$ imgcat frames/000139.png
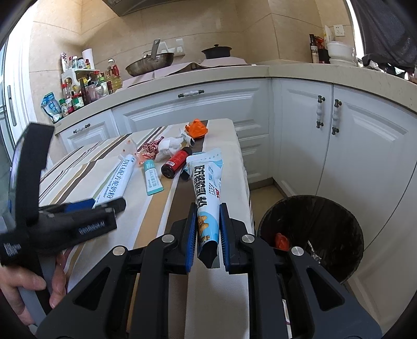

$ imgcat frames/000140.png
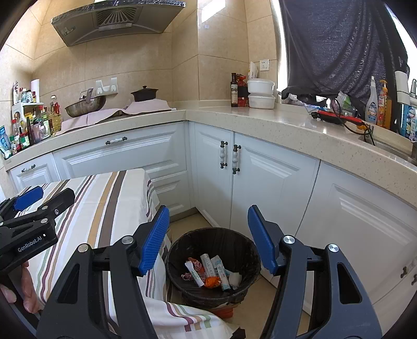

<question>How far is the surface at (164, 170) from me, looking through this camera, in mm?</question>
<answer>935 millimetres.</answer>
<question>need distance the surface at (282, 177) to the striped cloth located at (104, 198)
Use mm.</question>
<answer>532 millimetres.</answer>
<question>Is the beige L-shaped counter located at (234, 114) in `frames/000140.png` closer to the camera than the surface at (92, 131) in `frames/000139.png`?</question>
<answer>Yes.</answer>
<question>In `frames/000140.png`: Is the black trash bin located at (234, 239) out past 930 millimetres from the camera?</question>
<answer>No.</answer>
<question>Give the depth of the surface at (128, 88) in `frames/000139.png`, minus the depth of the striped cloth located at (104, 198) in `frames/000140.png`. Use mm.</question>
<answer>200 millimetres.</answer>
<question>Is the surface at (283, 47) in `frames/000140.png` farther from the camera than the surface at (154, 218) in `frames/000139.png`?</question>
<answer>Yes.</answer>
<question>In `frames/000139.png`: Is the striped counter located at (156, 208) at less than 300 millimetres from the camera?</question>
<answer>Yes.</answer>
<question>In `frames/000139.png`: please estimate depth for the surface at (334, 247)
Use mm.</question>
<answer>295 millimetres.</answer>
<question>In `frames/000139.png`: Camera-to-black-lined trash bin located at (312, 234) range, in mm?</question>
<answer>368 millimetres.</answer>
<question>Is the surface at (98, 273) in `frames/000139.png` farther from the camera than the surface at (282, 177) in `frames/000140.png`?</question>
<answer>No.</answer>
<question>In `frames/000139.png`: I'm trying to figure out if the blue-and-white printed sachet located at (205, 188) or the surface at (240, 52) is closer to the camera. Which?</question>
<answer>The blue-and-white printed sachet located at (205, 188).</answer>
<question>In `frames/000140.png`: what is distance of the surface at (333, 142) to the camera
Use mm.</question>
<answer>263 millimetres.</answer>
